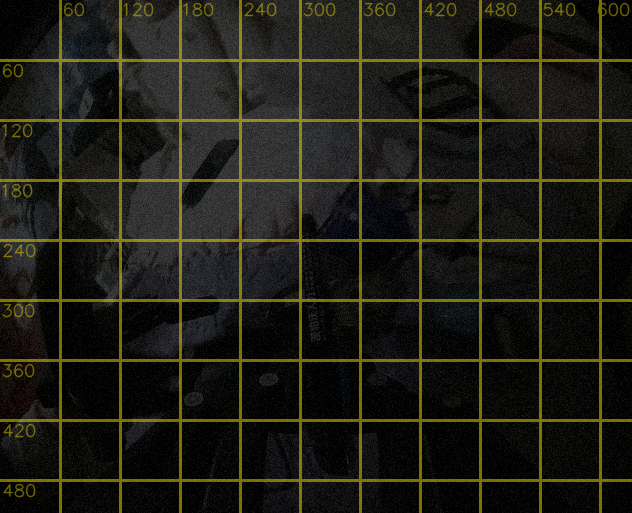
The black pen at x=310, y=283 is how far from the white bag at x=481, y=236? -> 116 millimeters
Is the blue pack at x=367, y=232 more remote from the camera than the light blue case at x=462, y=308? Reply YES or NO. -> YES
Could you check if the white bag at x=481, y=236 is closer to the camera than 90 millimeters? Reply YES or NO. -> NO
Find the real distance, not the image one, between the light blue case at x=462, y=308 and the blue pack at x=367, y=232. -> 93 millimeters
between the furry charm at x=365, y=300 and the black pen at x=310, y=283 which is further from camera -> the furry charm
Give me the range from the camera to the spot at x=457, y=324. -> 142 millimeters
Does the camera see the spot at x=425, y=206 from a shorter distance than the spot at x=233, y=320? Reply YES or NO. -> YES
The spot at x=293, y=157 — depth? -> 266 millimeters
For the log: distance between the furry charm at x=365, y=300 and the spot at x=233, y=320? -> 147 millimeters
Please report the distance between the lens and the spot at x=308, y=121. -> 274 millimeters
